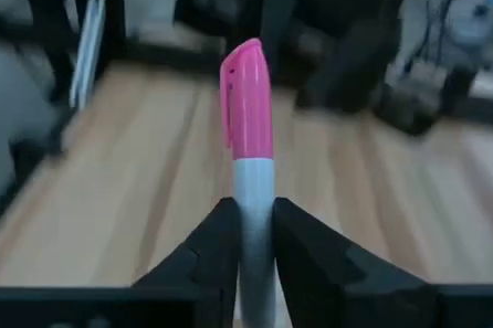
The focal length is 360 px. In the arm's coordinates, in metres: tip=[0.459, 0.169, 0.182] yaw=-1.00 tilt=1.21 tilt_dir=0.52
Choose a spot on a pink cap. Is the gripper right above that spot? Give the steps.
Pink cap: at (242, 92)
Spot straight below the gripper: (255, 209)
Offset right in the picture ≈ -0.009 m
Offset up in the picture ≈ 0.021 m
Picture right, in the arm's axes = (cos(yaw), sin(yaw)) = (cos(-1.00), sin(-1.00)) = (0.540, -0.841)
Picture up, in the arm's axes = (-sin(yaw), cos(yaw)) = (0.841, 0.540)
Move = offset right * picture right + offset up * picture up = -0.009 * (0.540, -0.841) + 0.021 * (0.841, 0.540) = (0.013, 0.019) m
Target = tip + move = (0.459, 0.169) + (0.013, 0.019) = (0.472, 0.188) m
Distance to move = sqrt(0.013^2 + 0.019^2) = 0.023 m
Lined up (within 0.02 m)? 0.023 >= 0.02, so no
